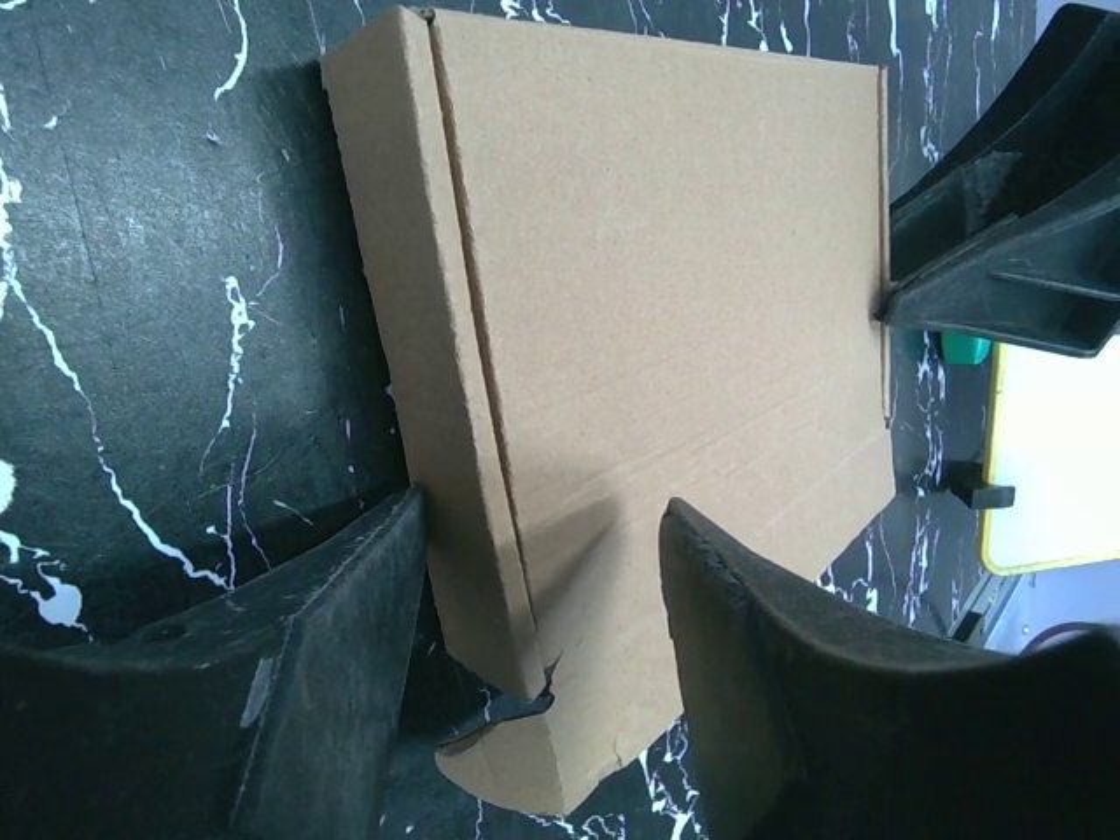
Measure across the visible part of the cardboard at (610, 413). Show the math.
True span ≈ 16.0 cm
Opposite edges: (603, 33), (617, 766)
Span in pixels = √((617 - 603)² + (766 - 33)²) = 733 px
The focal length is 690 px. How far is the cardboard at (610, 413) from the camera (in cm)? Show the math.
Depth = focal length × true span / span in pixels = 690 × 16.0 / 733 = 15.1 cm
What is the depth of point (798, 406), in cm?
21.1
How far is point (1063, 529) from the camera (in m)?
0.445
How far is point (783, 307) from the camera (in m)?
0.199
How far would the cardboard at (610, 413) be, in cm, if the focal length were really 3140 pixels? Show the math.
Depth = focal length × true span / span in pixels = 3140 × 16.0 / 733 = 68.5 cm
